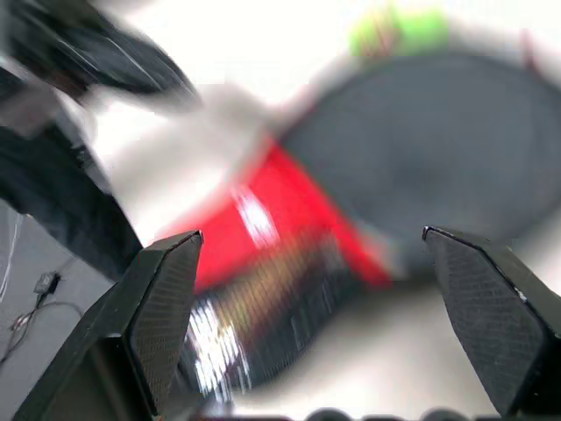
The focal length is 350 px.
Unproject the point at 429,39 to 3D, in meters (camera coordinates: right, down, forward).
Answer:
(0.117, -0.131, 0.262)

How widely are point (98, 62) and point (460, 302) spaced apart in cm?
18.4

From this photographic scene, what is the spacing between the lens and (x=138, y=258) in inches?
3.12

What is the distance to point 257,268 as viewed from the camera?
0.21 metres

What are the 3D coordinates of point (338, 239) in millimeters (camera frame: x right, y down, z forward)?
(37, 17, 206)

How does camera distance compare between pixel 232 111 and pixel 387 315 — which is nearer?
pixel 387 315

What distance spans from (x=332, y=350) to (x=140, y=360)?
0.14m

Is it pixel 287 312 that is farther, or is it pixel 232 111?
pixel 232 111

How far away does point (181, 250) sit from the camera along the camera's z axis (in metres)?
0.09

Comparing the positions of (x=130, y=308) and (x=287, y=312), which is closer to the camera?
(x=130, y=308)

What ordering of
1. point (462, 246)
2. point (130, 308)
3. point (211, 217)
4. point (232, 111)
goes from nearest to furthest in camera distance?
point (130, 308), point (462, 246), point (211, 217), point (232, 111)

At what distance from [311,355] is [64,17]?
21.1 centimetres

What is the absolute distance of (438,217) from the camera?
193mm

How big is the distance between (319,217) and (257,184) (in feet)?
0.17

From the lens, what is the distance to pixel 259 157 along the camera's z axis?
0.846ft

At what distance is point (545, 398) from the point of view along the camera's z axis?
60 millimetres

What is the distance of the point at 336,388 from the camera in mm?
174

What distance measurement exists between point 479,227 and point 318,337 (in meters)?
0.10

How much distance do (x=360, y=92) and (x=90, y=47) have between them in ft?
0.58

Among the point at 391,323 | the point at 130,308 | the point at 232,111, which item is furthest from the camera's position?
the point at 232,111

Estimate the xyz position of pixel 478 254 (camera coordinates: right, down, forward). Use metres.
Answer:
(0.046, 0.010, 0.079)

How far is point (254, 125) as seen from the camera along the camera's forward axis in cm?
28.7

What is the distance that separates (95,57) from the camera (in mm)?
168
